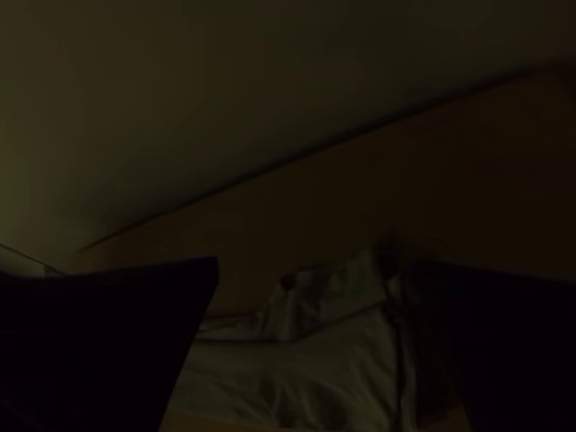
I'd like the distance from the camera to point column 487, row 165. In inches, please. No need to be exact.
13 in

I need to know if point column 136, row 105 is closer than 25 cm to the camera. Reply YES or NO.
NO

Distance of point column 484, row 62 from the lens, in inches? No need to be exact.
13 in

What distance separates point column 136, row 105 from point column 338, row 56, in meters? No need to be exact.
0.28 m

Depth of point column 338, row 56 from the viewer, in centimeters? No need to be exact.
34 cm

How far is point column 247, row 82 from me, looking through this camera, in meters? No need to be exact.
0.37 m

